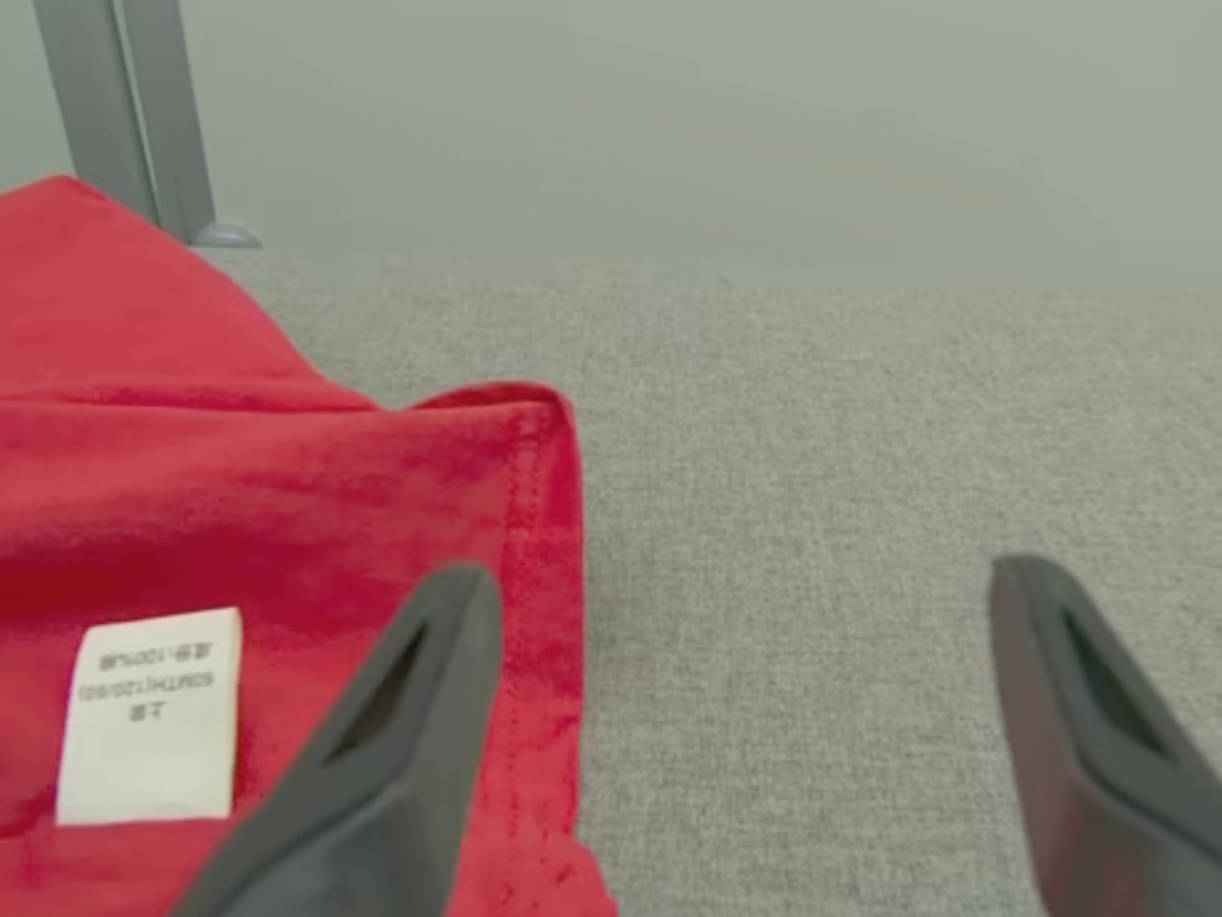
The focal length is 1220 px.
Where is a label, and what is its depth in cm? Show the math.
Location: (142, 732)
Opposite edges: (143, 819), (156, 618)
Size in the image = √((156 − 143)² + (819 − 618)²) = 201 px
Physical size ≈ 3.1 cm
Distance = focal length × physical size ÷ size in the image = 1220 × 3.1 ÷ 201 = 18.8 cm
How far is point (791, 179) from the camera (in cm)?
73.3
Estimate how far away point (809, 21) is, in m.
0.681
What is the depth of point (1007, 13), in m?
0.689
